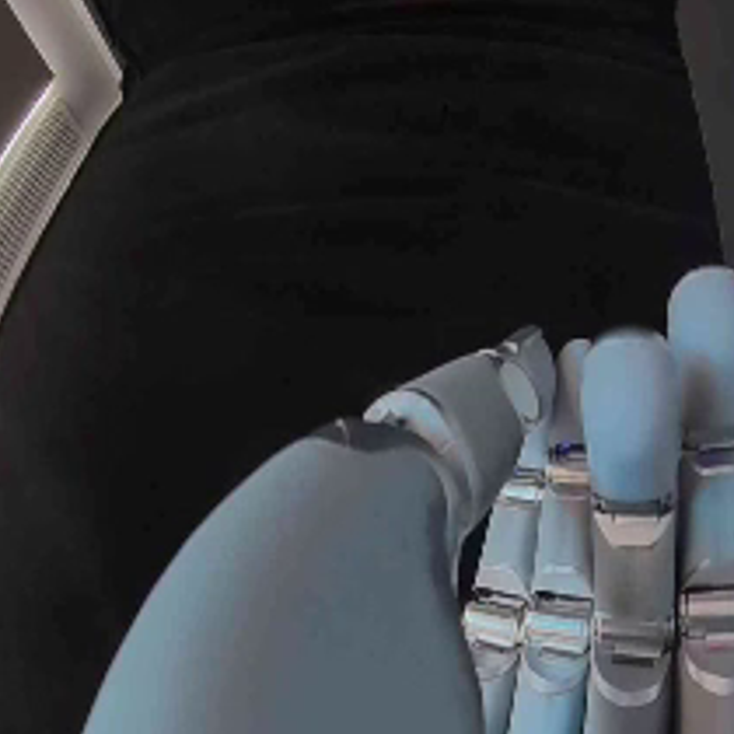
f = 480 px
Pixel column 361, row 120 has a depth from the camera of 96 centimetres.
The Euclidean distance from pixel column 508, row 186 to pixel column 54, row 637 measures 99 centimetres.
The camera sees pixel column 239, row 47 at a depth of 125 centimetres.
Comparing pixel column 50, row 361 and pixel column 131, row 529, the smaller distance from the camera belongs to pixel column 131, row 529.
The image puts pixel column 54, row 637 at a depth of 66 centimetres.
